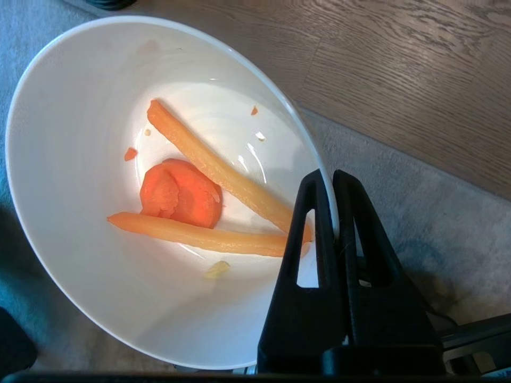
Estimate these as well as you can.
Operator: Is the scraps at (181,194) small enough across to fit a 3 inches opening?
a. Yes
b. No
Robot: a
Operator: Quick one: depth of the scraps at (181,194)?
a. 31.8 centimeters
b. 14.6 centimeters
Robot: b
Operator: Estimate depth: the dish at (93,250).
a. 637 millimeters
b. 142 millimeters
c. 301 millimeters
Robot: b
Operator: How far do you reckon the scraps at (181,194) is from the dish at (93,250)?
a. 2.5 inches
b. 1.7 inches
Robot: b
